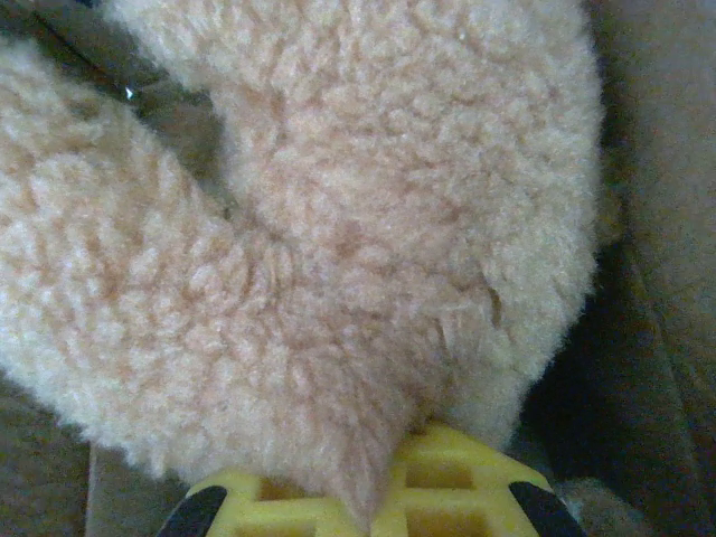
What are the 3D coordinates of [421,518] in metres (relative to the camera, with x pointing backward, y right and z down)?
(-0.059, 0.008, 0.034)

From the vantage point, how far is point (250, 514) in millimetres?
58

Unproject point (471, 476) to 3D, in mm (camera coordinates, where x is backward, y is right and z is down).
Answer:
(-67, 17, 32)

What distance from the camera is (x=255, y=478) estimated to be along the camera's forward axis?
0.216 feet

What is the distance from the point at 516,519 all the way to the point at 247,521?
35 mm

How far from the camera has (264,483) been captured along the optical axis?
0.065 metres

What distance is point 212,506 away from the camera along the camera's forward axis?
6.0 centimetres

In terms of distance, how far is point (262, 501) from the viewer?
6.1 cm

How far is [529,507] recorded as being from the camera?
2.28 inches

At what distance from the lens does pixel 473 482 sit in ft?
0.215

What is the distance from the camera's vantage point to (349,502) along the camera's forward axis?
58 millimetres

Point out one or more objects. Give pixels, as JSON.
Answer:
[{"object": "plush toy", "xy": [336, 224]}]
